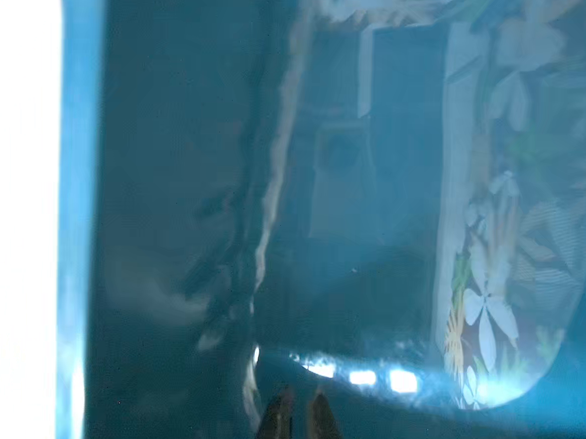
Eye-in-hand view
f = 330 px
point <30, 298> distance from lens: 5.1in.
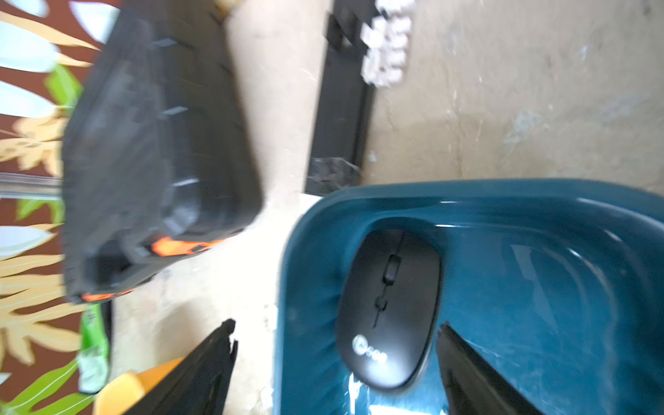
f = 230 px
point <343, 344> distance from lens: 5.8in.
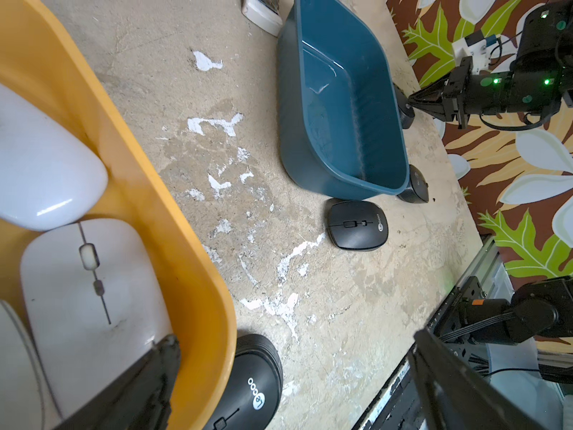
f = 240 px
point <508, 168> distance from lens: 20.9in.
